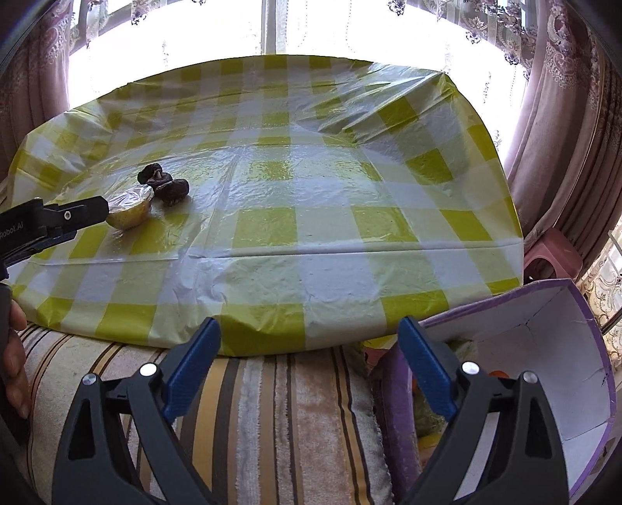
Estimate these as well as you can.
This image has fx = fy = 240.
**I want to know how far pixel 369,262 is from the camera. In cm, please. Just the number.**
19

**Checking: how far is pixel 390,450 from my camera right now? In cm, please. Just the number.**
12

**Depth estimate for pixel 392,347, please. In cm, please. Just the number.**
17

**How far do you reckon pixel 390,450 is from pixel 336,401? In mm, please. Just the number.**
59

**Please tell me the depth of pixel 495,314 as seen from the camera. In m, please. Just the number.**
0.19

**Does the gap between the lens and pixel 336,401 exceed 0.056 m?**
Yep

